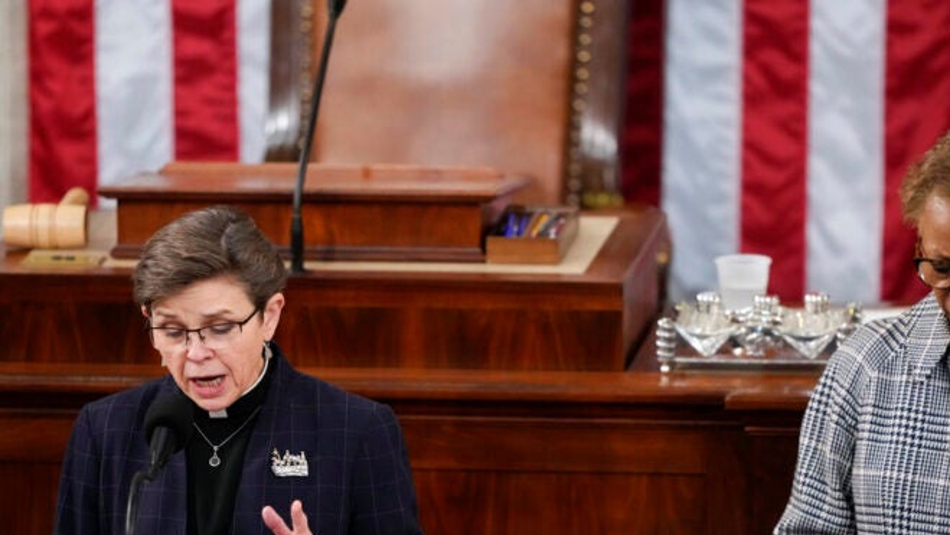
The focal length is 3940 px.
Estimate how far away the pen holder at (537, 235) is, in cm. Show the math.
Endpoints: (487, 234), (576, 236)
Actual size ≈ 19.5 cm
Apparent size = √((576 − 487)² + (236 − 234)²) = 89 px
Distance from the camera = focal length × actual size ÷ apparent size = 3940 × 19.5 ÷ 89 = 863.3 cm
